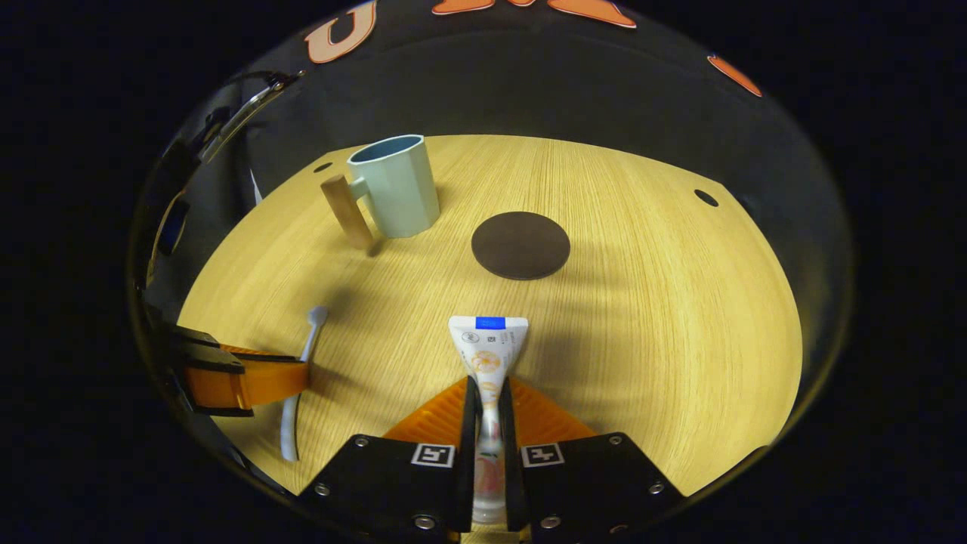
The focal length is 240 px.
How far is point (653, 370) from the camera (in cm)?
12.9
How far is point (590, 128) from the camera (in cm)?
32.8
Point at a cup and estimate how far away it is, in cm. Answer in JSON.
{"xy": [395, 185], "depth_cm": 17.8}
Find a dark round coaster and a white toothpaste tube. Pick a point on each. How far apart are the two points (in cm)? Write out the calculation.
Dark round coaster: at (520, 245), depth ≈ 20.5 cm
White toothpaste tube: at (489, 344), depth ≈ 13.9 cm
Gap in the image plane ≈ 8.2 cm
Depth gap = 20.5 - 13.9 = 6.6 cm
Distance = √(gap in the image plane² + depth gap²) = √(8.2² + 6.6²) = 10.5 cm
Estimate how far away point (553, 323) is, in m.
0.161
